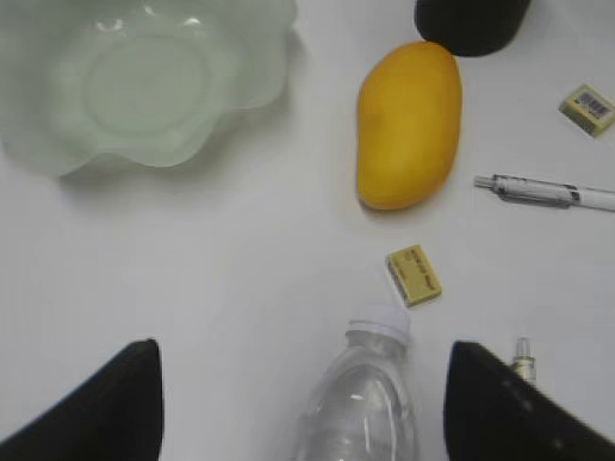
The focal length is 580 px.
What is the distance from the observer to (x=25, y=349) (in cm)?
34.0

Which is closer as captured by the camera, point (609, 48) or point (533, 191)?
point (533, 191)

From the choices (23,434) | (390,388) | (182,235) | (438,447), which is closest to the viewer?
(23,434)

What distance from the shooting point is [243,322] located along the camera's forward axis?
345 millimetres

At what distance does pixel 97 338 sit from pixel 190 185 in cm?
11.3

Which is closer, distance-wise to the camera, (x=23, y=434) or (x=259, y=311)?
(x=23, y=434)

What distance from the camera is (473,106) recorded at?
408 mm

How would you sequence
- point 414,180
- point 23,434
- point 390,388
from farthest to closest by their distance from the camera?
point 414,180 > point 390,388 > point 23,434

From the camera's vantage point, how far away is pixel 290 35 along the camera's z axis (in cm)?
43.9

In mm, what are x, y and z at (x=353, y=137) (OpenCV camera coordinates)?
(31, -63, 399)

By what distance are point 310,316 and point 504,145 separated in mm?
174

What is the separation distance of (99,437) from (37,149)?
0.307 metres

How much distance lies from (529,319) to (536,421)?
275mm

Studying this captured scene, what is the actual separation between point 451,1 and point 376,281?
0.196 meters

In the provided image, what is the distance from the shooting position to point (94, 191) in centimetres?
38.4

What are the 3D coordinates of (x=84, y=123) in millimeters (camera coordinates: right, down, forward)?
(-154, -74, 400)

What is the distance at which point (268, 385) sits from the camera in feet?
1.082

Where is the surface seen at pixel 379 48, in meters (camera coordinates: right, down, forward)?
(0.053, -0.134, 0.432)

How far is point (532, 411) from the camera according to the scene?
0.296 feet

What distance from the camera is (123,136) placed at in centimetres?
39.7

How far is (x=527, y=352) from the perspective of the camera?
33.4 centimetres

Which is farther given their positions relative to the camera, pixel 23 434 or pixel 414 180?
pixel 414 180

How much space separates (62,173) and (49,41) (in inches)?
5.20
